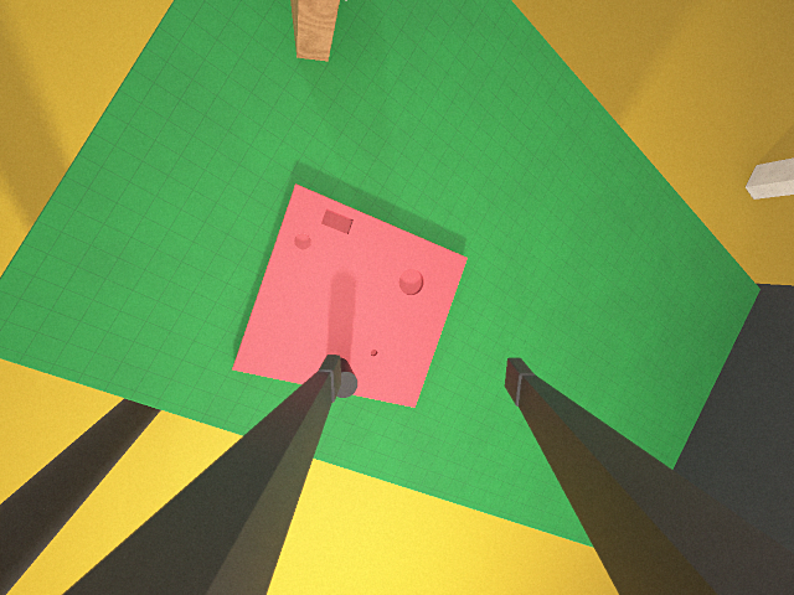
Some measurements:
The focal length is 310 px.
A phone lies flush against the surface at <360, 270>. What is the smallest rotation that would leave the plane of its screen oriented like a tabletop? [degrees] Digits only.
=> 0
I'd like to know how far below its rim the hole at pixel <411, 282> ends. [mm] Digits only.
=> 6
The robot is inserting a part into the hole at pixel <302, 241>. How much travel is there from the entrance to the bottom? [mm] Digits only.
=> 4
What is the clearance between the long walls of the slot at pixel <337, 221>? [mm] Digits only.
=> 16
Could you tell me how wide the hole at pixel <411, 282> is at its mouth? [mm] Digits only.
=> 30
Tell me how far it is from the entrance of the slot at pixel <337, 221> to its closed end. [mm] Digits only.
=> 9
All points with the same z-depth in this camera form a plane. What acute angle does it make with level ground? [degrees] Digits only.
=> 20
